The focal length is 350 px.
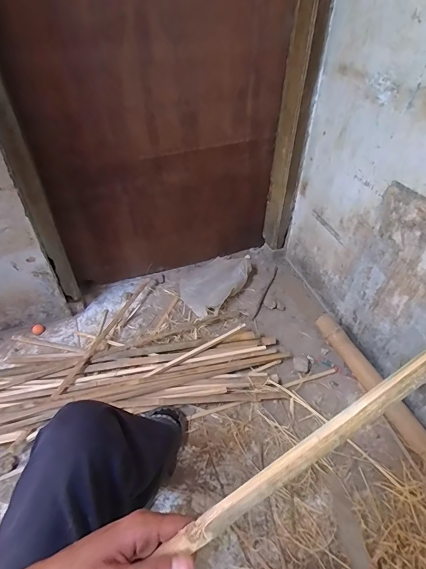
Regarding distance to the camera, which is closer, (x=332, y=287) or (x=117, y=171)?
(x=117, y=171)

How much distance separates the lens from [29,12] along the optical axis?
32.31 inches

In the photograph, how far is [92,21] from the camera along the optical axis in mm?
896

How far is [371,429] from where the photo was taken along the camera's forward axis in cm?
103.5

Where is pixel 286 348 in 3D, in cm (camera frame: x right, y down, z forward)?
(25.8, 22.3, 123.8)

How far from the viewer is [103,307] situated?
140.3 centimetres

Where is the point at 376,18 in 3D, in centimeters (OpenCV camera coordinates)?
(40.1, -65.2, 86.7)

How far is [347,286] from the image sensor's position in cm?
121.8

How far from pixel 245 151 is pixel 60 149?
65.1 centimetres

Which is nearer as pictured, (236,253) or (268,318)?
(268,318)

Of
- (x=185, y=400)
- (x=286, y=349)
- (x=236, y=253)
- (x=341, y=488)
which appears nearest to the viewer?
(x=341, y=488)

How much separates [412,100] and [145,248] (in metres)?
0.998

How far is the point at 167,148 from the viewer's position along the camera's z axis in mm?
1202

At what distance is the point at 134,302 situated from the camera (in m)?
1.384

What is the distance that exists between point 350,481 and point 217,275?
82.7 cm

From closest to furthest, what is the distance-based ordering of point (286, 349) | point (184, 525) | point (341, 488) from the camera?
1. point (184, 525)
2. point (341, 488)
3. point (286, 349)

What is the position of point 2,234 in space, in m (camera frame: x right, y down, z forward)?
(-0.626, -0.150, 1.052)

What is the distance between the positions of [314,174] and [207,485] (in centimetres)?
104.0

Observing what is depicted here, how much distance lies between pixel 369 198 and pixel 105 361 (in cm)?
97.7

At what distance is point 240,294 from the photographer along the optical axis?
4.727ft

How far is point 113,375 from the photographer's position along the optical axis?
115.1 centimetres

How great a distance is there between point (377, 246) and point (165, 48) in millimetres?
834
